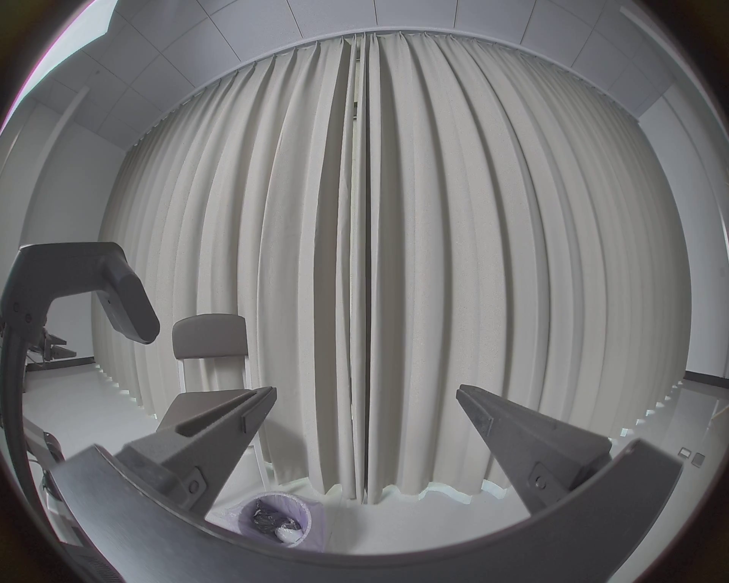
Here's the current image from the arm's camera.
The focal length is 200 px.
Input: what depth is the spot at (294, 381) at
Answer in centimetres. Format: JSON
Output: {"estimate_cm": 72.2}
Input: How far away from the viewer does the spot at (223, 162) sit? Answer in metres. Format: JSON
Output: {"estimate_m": 0.872}
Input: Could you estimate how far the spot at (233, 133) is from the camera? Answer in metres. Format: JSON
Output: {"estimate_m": 0.873}
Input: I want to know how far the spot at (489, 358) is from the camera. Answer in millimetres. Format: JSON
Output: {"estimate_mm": 563}
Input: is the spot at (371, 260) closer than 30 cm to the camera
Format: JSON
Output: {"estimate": false}
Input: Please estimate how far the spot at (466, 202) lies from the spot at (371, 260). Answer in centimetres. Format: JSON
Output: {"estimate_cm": 41.1}
